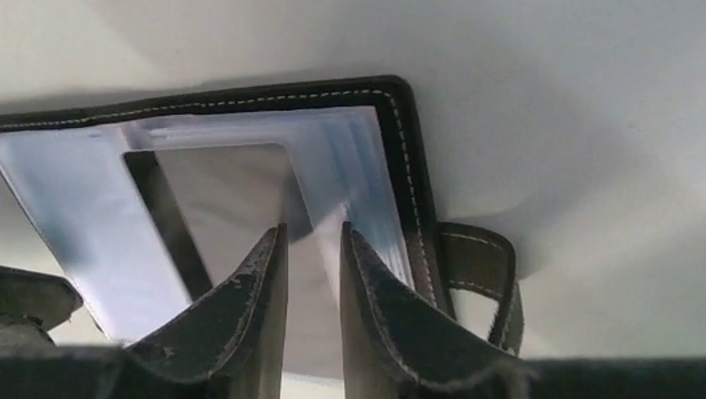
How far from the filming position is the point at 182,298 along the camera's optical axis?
0.199m

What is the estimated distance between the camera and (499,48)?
4.50 inches

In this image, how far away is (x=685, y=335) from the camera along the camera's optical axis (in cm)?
14.0

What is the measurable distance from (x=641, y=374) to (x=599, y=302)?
118 millimetres

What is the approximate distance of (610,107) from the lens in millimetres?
114

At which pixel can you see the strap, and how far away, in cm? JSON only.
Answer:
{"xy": [485, 270], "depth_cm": 14.6}

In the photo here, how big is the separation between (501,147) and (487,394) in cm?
9.5

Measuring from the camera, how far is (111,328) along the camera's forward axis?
0.232 m

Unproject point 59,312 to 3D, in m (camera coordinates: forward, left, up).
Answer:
(0.196, 0.103, -0.040)

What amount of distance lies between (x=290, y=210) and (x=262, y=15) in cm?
5.3

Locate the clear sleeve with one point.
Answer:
(68, 216)

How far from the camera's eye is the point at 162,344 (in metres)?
0.076

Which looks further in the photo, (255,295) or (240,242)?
(240,242)

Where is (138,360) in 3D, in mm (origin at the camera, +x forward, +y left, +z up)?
(38, 14, -11)

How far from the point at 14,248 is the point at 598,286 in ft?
0.744

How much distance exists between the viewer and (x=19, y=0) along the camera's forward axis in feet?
0.502

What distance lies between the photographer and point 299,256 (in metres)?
0.165

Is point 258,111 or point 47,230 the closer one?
point 258,111
